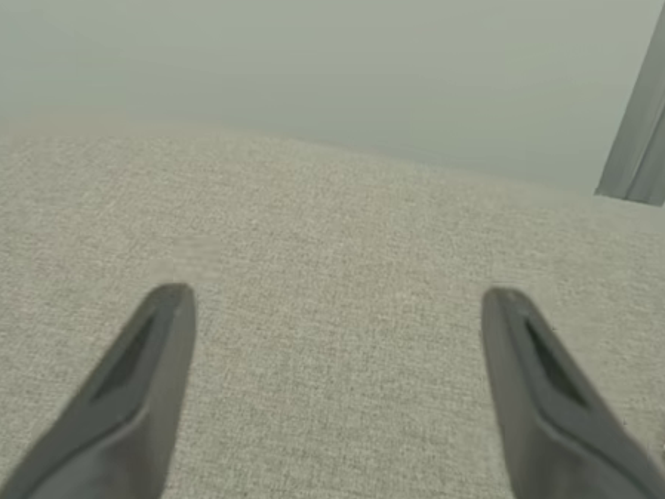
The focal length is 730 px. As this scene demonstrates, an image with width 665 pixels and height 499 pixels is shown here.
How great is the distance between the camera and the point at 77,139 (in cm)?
44.9

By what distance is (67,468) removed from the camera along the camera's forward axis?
70 mm

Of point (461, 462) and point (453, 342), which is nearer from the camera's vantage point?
point (461, 462)

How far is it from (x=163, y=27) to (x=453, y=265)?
20.57 inches

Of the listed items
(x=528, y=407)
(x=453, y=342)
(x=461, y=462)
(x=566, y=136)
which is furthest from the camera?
(x=566, y=136)

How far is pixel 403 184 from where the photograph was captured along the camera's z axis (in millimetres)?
438

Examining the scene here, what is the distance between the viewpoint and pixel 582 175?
0.77 metres

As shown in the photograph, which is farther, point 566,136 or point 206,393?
point 566,136

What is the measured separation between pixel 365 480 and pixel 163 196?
207mm

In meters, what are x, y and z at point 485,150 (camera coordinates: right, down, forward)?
(0.163, -0.107, 0.774)

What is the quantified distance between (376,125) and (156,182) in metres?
0.41

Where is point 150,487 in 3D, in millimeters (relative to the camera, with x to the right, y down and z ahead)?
(-21, 27, 80)

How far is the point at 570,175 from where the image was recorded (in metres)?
0.77

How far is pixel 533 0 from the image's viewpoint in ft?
2.27

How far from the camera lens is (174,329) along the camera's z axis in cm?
9.0

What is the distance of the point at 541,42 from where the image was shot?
71.1cm

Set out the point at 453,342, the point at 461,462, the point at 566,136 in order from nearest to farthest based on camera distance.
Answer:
the point at 461,462 → the point at 453,342 → the point at 566,136

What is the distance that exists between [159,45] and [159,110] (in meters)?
0.07

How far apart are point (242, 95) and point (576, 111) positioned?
350 millimetres

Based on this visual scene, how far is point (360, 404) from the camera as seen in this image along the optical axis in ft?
0.87

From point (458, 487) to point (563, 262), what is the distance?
0.560 ft

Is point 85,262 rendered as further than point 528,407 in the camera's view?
Yes

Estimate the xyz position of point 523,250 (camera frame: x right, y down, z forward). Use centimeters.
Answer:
(10.0, 0.0, 37.6)
